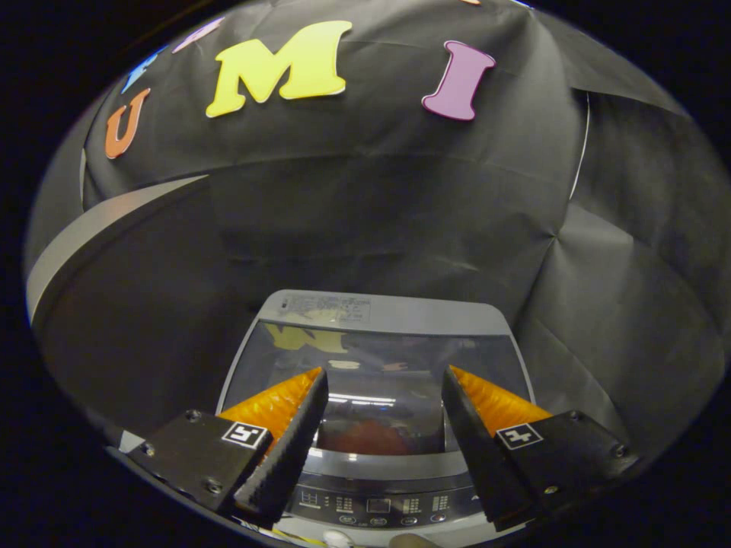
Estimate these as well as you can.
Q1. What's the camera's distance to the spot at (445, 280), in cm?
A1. approx. 67.4 cm

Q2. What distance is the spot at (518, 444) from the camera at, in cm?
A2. approx. 5.4 cm

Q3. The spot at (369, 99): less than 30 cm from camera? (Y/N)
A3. N

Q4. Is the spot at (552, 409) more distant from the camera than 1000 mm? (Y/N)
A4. N

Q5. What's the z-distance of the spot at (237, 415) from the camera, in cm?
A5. approx. 8.5 cm

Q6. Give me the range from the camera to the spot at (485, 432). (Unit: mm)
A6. approx. 72 mm

